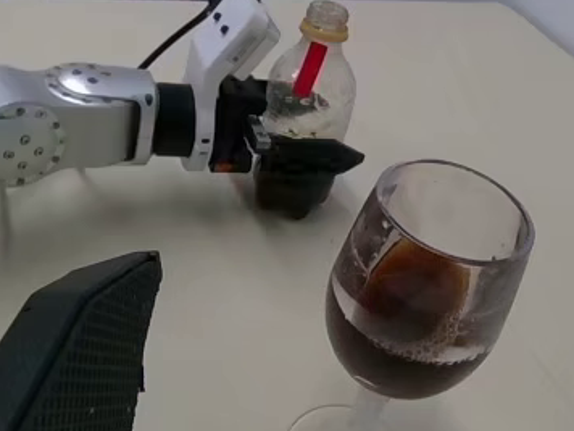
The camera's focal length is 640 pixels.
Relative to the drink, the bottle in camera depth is farther.
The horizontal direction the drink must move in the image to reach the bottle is left.
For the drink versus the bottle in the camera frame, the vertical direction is down.
